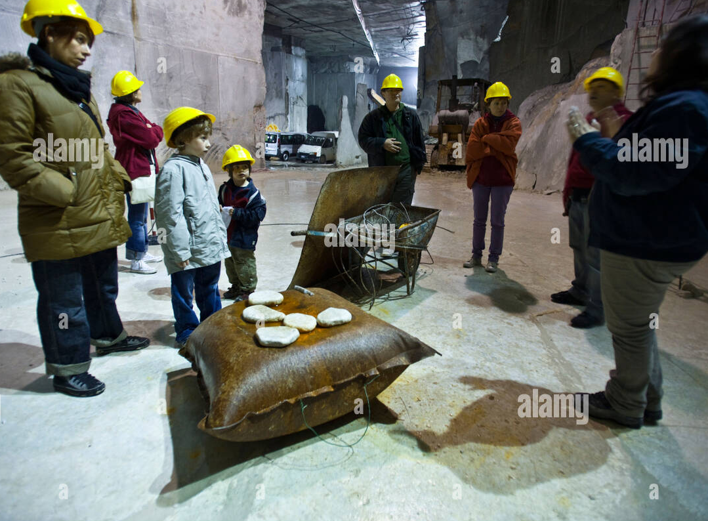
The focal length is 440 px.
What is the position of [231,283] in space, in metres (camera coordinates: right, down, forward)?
(-1.04, 0.20, 3.75)

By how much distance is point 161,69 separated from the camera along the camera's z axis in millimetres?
9390

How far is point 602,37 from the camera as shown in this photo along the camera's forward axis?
11898 millimetres

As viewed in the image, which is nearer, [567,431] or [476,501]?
[476,501]

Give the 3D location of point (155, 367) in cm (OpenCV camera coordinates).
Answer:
(-120, 65, 266)

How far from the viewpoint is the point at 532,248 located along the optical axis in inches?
218

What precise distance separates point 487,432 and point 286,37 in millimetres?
24558

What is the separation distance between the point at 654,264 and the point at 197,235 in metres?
2.41

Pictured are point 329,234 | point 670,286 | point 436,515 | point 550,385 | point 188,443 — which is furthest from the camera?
point 670,286

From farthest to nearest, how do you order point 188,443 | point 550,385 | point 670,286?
point 670,286 > point 550,385 > point 188,443

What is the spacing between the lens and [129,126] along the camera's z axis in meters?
4.12

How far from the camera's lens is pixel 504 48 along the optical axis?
18.0 m

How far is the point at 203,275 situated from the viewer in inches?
112

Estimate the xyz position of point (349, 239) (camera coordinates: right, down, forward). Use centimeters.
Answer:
(-3, -16, 338)

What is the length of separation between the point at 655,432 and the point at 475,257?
2785 millimetres

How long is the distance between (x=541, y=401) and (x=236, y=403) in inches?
65.4

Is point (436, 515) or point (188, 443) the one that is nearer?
point (436, 515)

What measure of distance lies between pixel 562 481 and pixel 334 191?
2.39m

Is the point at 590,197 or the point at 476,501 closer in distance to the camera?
the point at 476,501

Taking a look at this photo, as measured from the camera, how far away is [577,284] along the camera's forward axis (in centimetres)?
383

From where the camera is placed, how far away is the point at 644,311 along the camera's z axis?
1930 millimetres

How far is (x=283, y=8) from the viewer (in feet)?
61.9

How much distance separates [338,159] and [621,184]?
14298 millimetres
